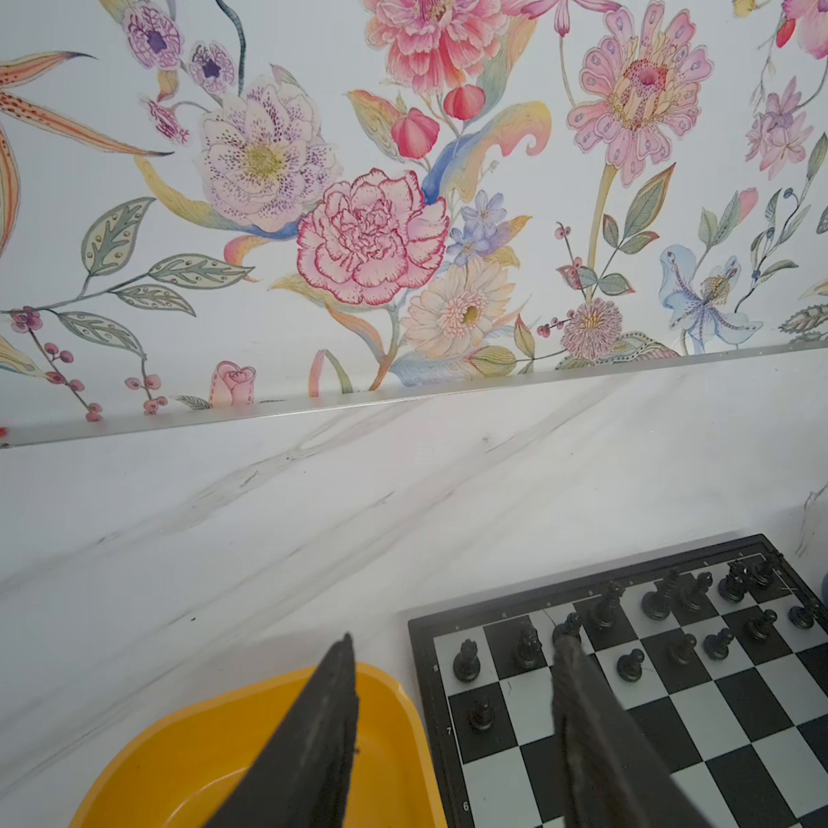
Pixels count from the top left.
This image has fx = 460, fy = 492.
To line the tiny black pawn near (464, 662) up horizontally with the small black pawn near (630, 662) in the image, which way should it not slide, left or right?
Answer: left
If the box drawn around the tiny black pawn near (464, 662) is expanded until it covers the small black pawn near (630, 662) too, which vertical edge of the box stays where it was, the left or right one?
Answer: left
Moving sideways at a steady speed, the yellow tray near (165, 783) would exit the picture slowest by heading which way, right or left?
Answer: right
